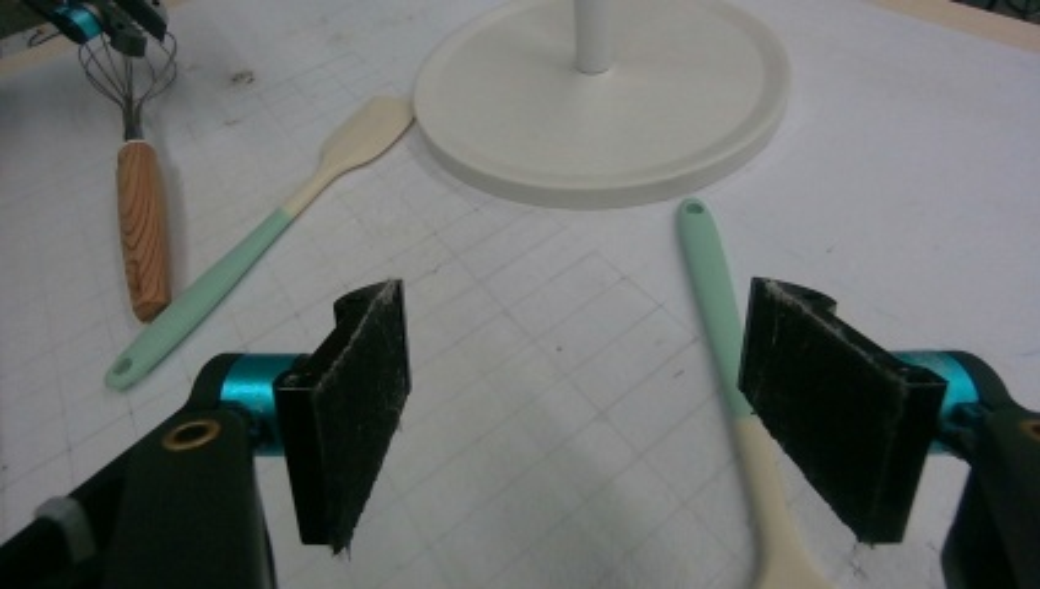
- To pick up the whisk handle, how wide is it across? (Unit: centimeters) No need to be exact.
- 2 cm wide.
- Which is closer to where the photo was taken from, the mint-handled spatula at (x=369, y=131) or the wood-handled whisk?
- The mint-handled spatula sits closer.
